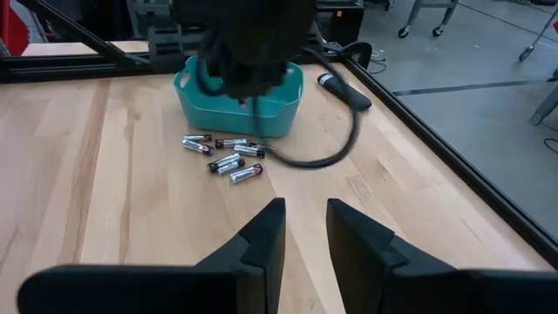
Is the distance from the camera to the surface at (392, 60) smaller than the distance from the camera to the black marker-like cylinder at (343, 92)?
No.
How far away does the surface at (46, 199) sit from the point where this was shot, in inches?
Its depth is about 13.8in.
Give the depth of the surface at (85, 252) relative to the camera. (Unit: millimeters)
Close to 308mm.
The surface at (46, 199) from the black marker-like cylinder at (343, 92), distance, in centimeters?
About 52.1cm, straight-line.
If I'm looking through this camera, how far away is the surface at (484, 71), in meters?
It's roughly 2.857m from the lens.
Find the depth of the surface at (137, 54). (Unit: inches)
The depth is 23.8in.
